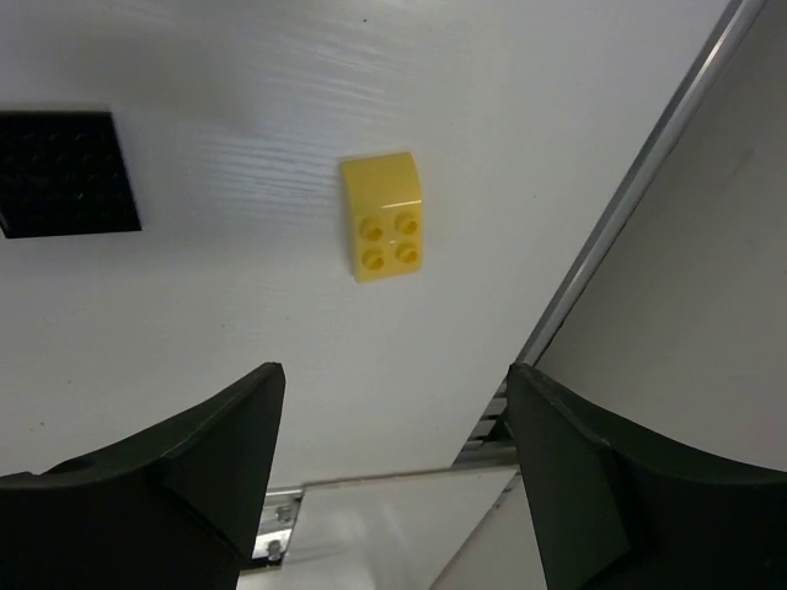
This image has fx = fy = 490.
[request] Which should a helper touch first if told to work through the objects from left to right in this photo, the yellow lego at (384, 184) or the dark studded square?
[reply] The dark studded square
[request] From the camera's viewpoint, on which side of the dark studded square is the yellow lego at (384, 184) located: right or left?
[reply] Right
